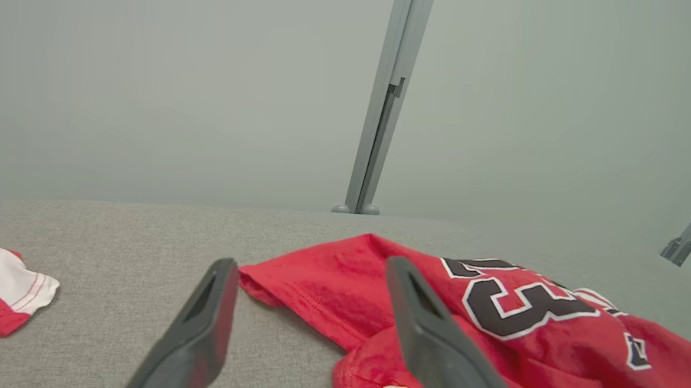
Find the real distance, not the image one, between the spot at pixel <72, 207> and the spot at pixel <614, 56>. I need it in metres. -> 0.982
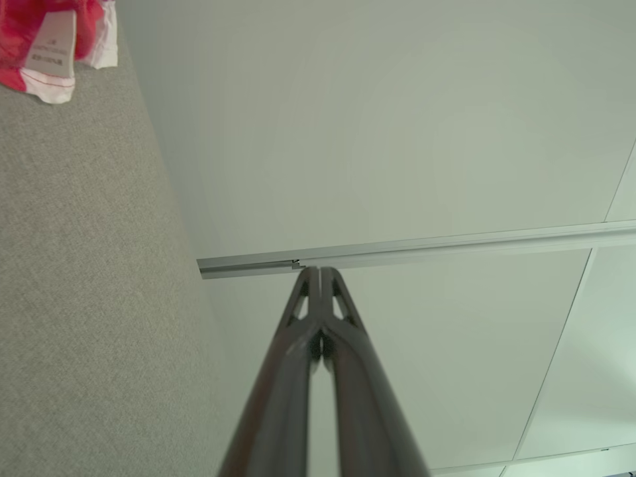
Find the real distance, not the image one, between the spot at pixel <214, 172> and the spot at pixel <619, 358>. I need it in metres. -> 1.350
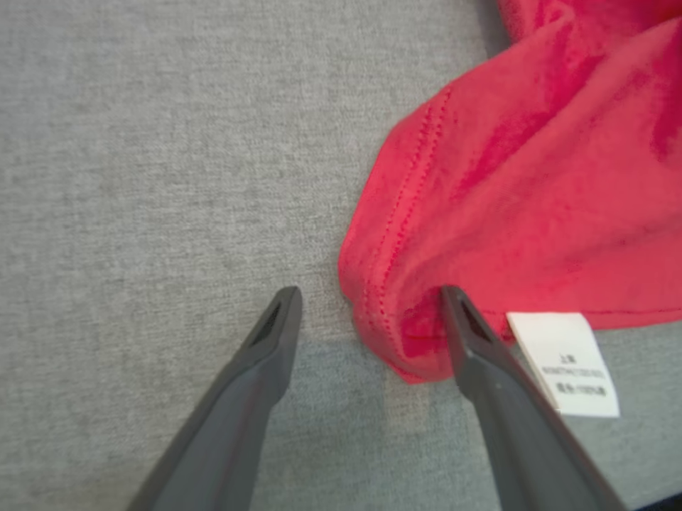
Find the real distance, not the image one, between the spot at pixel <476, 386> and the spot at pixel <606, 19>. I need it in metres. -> 0.148
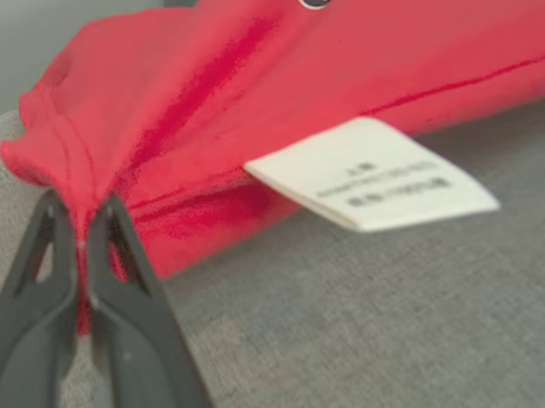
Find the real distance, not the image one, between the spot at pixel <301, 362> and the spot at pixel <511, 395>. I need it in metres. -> 0.064
